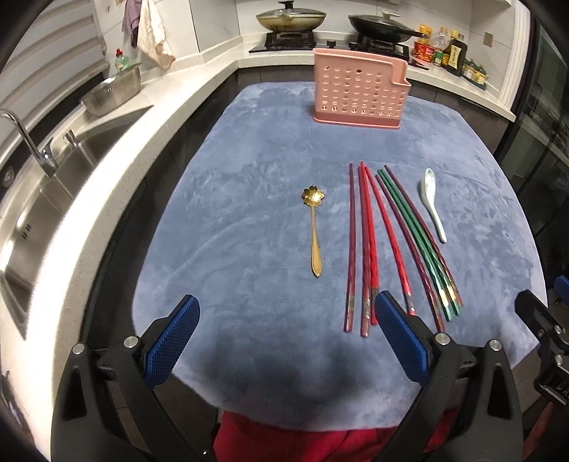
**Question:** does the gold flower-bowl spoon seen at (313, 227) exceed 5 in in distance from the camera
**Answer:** yes

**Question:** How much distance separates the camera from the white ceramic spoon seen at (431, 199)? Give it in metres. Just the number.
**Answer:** 0.267

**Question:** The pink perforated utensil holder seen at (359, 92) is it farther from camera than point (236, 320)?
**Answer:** yes

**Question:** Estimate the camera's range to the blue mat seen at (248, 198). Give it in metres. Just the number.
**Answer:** 0.295

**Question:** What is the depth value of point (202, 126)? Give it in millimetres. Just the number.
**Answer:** 497

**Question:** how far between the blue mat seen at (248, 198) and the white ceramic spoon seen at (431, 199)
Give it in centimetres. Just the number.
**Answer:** 26.7

